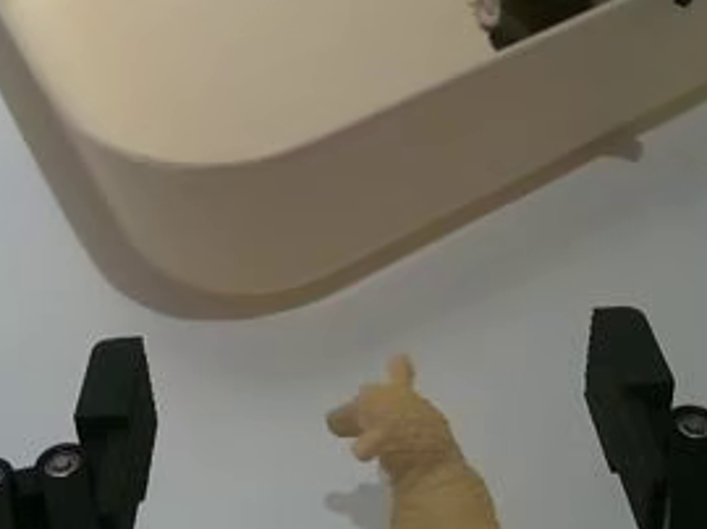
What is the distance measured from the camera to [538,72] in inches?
11.63

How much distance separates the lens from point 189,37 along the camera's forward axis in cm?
40.7

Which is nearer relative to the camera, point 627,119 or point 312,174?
point 312,174

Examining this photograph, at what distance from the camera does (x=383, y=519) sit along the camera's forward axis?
29.0 centimetres

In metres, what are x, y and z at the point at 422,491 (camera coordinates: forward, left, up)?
(0.238, -0.015, -0.050)

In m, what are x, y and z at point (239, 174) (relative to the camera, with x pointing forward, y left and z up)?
(0.268, 0.030, 0.024)

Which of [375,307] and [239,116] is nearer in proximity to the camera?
[375,307]

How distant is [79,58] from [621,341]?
0.29 metres

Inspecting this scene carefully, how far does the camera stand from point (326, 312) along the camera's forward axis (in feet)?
1.08

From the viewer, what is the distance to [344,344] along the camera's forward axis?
1.061 feet

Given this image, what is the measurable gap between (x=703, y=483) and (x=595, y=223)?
21.2 cm

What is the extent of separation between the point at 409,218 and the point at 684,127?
12.3 centimetres

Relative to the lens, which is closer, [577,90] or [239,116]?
[577,90]

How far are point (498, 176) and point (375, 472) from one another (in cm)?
10.3

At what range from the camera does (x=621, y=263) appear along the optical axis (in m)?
0.34

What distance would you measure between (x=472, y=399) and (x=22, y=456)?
132 millimetres

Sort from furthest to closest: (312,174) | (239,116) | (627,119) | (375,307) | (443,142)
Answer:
1. (239,116)
2. (627,119)
3. (375,307)
4. (443,142)
5. (312,174)

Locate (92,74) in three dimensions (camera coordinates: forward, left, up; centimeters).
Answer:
(39.3, 10.1, 7.4)

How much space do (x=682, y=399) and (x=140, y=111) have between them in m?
0.21

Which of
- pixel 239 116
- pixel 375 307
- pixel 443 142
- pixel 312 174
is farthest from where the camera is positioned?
pixel 239 116

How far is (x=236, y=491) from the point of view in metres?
0.29

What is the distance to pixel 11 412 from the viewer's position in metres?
0.31

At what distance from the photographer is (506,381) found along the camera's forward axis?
0.32 meters
